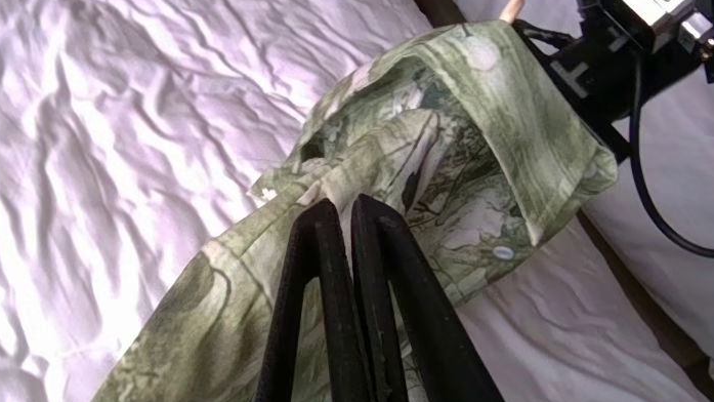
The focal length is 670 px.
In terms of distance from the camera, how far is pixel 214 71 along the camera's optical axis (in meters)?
0.794

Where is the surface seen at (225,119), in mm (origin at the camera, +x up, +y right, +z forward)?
(91, -151, 749)

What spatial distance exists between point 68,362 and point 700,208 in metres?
1.076

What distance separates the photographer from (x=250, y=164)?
720mm

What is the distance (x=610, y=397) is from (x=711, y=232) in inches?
23.43

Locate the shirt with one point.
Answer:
(184, 366)

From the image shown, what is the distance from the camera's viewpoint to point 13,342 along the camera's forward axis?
511mm

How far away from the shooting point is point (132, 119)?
694 mm

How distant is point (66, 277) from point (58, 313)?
0.035 metres

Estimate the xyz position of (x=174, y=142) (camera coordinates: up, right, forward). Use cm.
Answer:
(6.2, -19.7, 70.0)

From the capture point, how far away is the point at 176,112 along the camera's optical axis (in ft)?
2.379

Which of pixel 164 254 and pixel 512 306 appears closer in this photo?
pixel 164 254

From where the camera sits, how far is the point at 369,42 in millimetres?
935

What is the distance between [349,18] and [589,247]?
17.44 inches

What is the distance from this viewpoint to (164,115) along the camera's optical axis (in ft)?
2.348

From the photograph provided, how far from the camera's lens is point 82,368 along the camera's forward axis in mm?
521

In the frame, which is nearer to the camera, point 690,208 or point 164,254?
point 164,254
